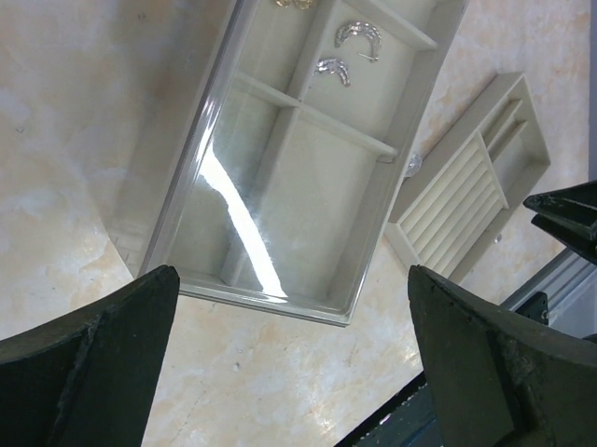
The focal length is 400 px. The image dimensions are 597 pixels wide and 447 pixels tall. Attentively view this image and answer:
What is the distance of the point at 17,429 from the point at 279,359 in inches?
12.59

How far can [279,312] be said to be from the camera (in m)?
0.227

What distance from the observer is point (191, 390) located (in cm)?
32.7

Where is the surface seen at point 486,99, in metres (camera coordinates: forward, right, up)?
(0.436, 0.203, 0.135)

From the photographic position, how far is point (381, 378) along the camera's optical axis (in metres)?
0.453

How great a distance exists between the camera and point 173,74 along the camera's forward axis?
10.53 inches

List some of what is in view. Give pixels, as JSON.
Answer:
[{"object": "clear box", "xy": [291, 187]}]

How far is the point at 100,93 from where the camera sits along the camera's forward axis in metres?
0.247

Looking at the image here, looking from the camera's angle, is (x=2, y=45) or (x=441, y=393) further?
(x=2, y=45)

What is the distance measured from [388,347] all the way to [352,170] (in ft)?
0.851

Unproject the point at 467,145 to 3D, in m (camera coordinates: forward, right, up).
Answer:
(0.442, 0.184, 0.085)

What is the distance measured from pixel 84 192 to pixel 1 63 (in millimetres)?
82

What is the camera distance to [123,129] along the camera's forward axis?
259 mm

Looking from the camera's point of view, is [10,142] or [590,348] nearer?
[590,348]

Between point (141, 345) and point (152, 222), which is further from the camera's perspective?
point (152, 222)

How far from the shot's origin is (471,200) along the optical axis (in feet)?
1.535

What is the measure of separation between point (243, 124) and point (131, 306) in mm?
135

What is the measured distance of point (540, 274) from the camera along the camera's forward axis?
59.8 cm
